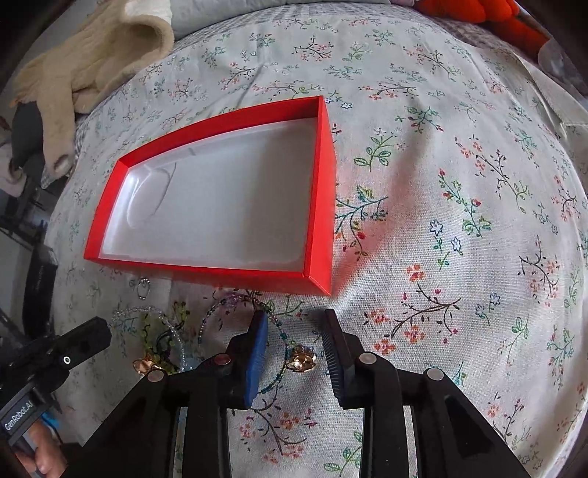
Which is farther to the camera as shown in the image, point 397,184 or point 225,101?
point 225,101

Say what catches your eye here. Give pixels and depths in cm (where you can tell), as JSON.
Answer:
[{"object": "gold charm", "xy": [301, 361], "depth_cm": 11.8}, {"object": "teal bead chain", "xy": [283, 338]}]

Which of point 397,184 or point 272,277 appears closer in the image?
point 272,277

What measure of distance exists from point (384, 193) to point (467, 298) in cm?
8.5

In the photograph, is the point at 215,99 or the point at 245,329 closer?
the point at 245,329

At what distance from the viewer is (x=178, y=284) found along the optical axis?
0.500 feet

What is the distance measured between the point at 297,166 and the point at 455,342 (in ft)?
0.423

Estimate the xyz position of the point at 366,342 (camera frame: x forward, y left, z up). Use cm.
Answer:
(11.3, -3.9, -4.5)

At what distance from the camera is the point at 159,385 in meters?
0.060

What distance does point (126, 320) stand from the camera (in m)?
0.156

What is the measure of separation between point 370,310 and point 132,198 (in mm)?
198

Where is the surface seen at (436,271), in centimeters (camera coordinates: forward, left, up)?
(11.3, -8.2, -0.7)

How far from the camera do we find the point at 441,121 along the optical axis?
5.18 inches

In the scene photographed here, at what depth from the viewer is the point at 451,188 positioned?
0.393ft

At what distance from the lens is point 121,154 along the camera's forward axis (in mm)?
230

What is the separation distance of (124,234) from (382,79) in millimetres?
288

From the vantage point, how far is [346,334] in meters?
0.097

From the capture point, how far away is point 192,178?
0.127 metres
